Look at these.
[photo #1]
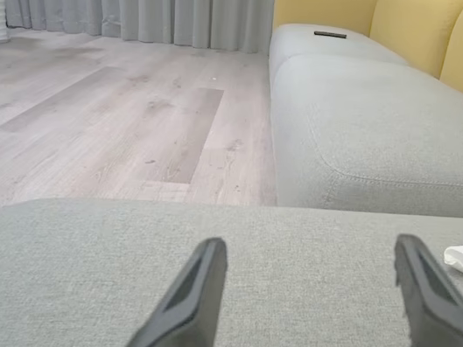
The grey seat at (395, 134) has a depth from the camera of 741 millimeters.
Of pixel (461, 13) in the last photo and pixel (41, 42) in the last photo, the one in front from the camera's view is pixel (461, 13) in the last photo.
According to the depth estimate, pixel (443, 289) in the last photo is 78 millimeters from the camera.
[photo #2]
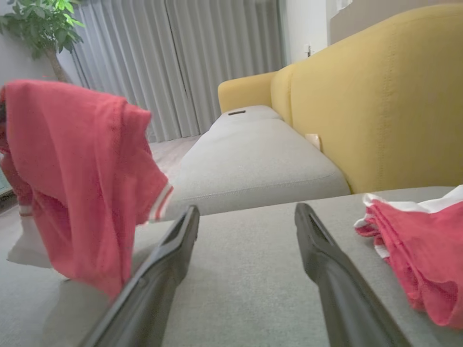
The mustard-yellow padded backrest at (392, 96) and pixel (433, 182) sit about 227 millimeters from each other.
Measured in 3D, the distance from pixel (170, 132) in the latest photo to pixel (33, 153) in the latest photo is 3825 millimeters.
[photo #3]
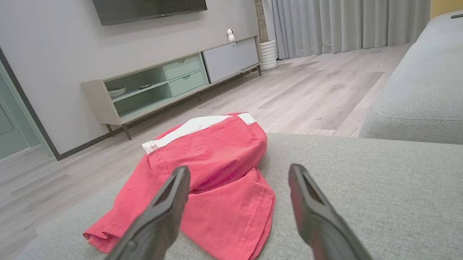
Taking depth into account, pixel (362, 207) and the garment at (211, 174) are 170 millimeters apart.
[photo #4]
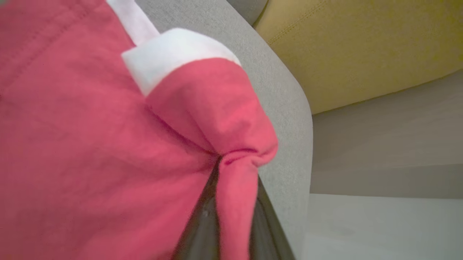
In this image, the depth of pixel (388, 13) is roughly 274 millimeters.
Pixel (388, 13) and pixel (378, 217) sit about 573 millimeters from each other.
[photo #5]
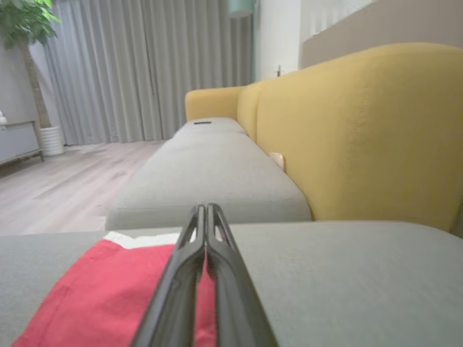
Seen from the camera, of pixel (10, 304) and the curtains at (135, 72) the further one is the curtains at (135, 72).
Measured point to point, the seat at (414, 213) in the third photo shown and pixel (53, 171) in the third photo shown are 2158 millimeters apart.
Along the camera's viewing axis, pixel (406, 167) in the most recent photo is 546 millimeters out.
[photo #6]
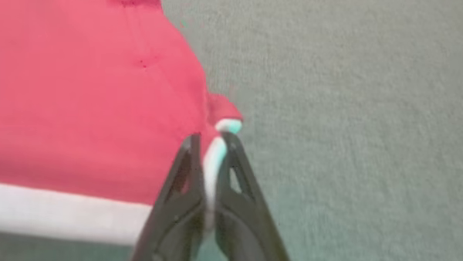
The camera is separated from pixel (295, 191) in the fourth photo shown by 249 millimeters.
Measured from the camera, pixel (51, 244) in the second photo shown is 240 millimeters away.
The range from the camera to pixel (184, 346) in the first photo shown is 76 millimeters.
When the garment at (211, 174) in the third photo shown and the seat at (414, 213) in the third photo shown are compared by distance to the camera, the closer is the seat.
